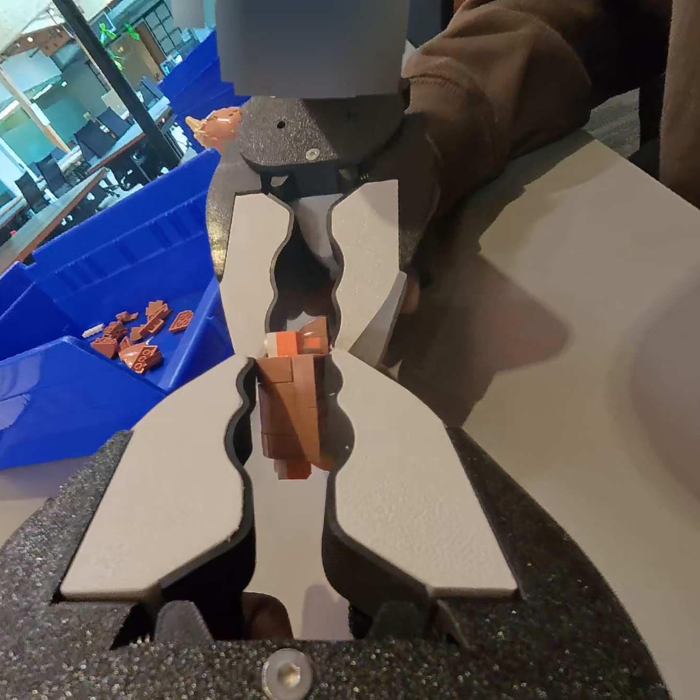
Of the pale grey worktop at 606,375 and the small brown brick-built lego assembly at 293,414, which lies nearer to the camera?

The small brown brick-built lego assembly.

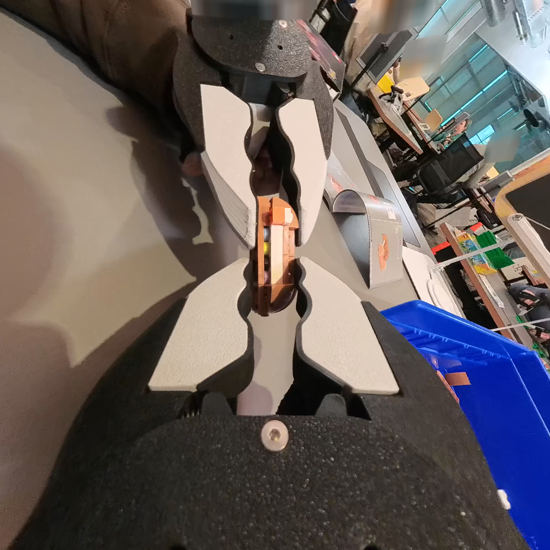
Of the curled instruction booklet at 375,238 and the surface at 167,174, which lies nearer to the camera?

The surface at 167,174.

